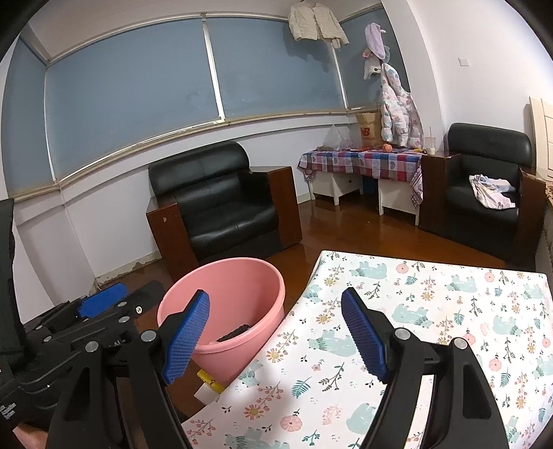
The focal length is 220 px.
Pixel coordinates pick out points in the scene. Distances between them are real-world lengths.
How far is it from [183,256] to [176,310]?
0.831m

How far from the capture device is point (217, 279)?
43.2cm

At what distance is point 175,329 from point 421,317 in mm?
315

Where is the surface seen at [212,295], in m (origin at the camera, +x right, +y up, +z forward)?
(-0.136, -0.149, 0.429)

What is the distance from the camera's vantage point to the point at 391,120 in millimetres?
1460

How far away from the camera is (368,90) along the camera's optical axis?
1986mm

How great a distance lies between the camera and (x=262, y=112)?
186.9cm

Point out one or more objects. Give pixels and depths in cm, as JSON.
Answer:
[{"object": "floral cloth", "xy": [438, 314], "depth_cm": 23.4}]

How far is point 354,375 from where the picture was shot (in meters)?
0.197

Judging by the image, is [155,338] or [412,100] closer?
[155,338]

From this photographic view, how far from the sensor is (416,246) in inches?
46.61

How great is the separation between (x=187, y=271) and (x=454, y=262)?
1.559 m

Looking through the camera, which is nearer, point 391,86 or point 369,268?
point 369,268

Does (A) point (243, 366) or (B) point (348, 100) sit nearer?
(A) point (243, 366)

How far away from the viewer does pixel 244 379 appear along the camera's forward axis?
0.685 feet

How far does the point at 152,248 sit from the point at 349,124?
2.615m

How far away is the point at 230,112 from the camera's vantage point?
172.5 centimetres

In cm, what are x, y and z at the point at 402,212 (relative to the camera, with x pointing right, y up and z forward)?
(109.5, 11.8, 167.2)
